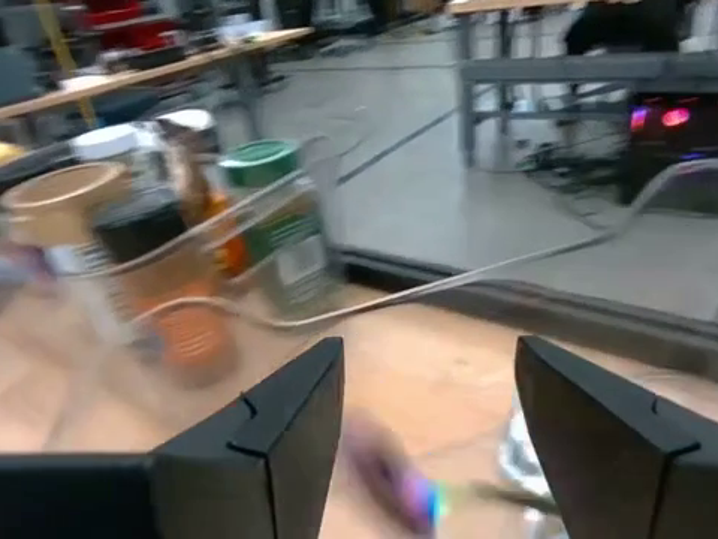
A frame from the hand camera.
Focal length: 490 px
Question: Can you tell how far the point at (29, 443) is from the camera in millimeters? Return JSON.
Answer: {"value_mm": 273}

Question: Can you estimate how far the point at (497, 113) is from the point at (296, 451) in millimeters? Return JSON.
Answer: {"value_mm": 2804}

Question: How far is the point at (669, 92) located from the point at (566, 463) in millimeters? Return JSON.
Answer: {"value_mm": 2175}

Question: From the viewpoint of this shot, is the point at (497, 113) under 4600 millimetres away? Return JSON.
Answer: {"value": true}

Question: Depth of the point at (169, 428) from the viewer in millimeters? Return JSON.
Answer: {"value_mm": 265}

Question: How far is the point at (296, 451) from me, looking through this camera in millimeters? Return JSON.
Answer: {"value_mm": 70}

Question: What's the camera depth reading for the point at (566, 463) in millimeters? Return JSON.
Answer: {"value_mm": 81}

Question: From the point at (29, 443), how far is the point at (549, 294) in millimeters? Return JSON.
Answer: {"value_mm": 303}

